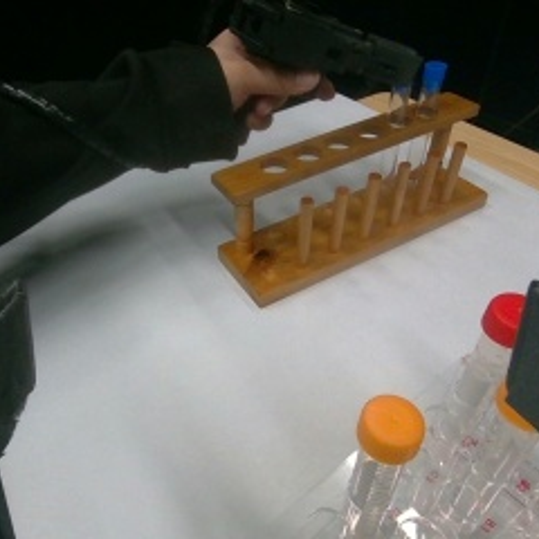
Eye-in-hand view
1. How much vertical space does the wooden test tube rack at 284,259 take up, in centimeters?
8.5
